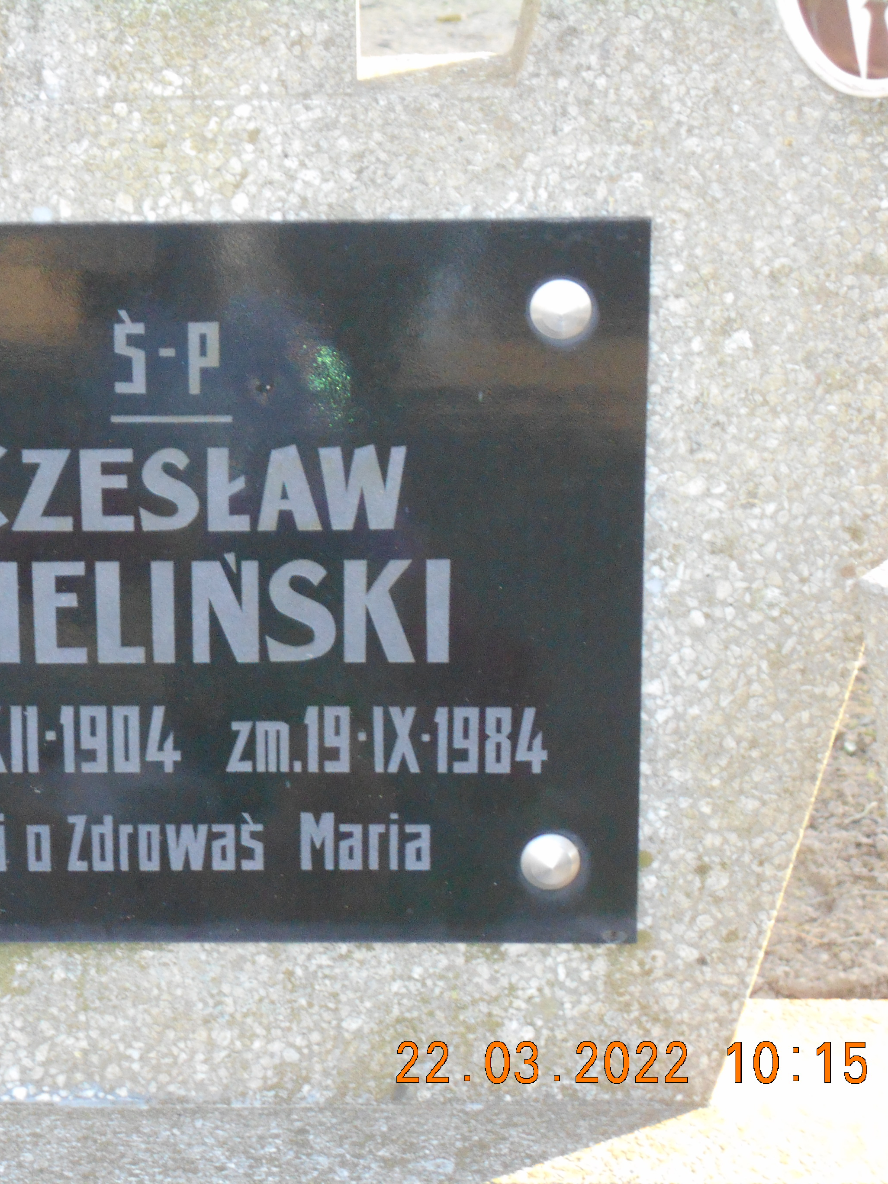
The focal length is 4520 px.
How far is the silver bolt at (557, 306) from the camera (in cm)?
194.5
